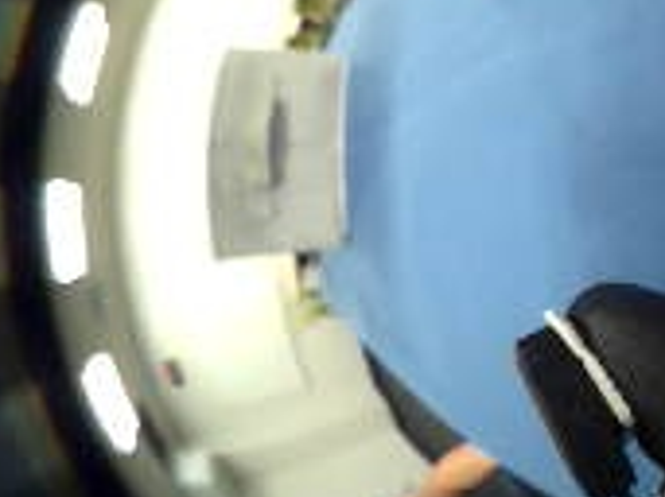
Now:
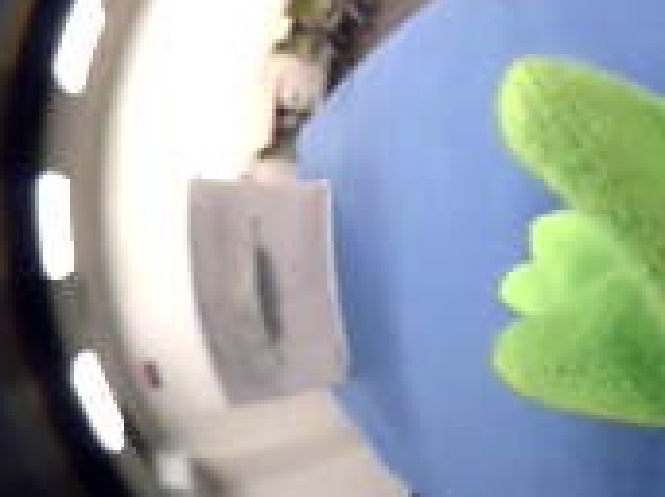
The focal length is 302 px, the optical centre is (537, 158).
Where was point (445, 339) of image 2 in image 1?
[429, 73]
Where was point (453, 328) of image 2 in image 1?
[436, 54]
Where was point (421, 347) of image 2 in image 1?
[409, 108]
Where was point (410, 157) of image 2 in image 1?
out of view
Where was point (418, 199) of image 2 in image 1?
out of view
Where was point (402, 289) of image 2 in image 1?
[399, 70]
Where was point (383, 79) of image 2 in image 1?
out of view
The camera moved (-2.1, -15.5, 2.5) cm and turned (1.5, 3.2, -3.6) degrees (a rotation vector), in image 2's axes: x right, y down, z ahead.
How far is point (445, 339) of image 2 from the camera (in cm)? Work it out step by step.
Same point in image 1: (429, 73)
Lens distortion: too large to triangulate
Estimated depth ≈ 14.9 cm
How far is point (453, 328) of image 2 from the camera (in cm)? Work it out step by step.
Same point in image 1: (436, 54)
Lens distortion: too large to triangulate
Estimated depth ≈ 14.6 cm
